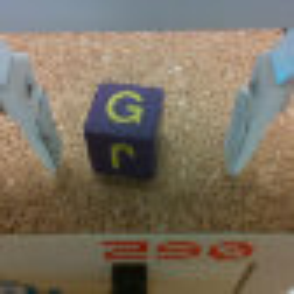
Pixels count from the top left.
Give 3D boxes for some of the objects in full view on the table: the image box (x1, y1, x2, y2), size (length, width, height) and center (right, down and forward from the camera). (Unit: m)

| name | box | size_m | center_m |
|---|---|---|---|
| purple letter cube | [84, 84, 164, 178] | [0.036, 0.036, 0.036] | [-0.011, -0.008, 0.198] |

